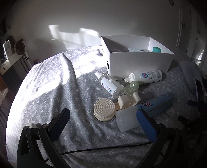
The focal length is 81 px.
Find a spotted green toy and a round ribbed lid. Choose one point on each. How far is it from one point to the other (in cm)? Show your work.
Spotted green toy: at (132, 87), depth ≈ 22.1 cm
Round ribbed lid: at (104, 109), depth ≈ 18.3 cm
Difference across the image ≈ 9.8 cm
Depth difference = 22.1 - 18.3 = 3.8 cm
Distance = √(difference across the image² + depth difference²) = √(9.8² + 3.8²) = 10.5 cm
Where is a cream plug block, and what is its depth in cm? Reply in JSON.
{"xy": [128, 102], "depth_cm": 18.0}
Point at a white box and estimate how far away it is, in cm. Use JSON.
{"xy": [139, 62], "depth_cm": 23.1}
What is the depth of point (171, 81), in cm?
27.6
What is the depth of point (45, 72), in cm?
32.3
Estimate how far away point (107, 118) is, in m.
0.18
